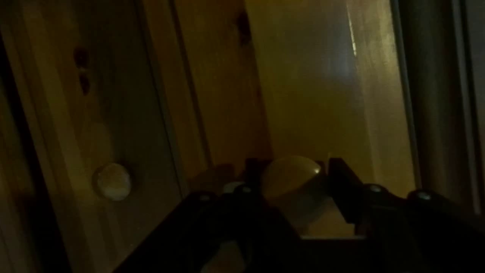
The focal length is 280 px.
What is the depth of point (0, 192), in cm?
36.0
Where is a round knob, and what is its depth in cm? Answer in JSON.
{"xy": [111, 176], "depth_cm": 33.6}
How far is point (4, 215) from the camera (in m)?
0.360
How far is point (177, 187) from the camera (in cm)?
32.8
